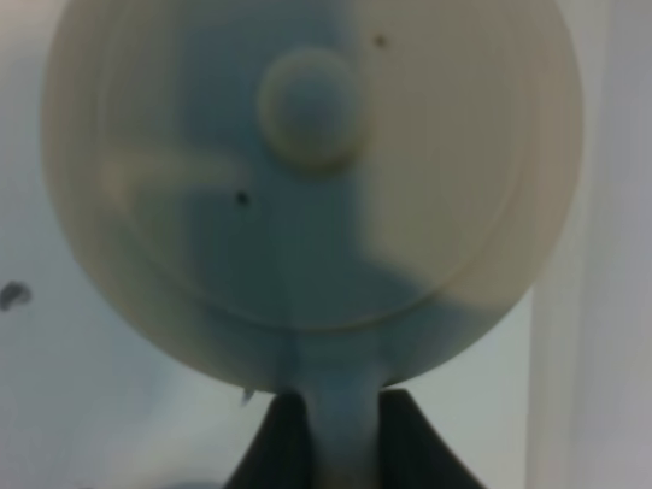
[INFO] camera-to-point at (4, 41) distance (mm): 210
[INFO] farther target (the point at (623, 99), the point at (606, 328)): point at (606, 328)
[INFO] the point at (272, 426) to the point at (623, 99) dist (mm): 315
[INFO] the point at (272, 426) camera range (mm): 103
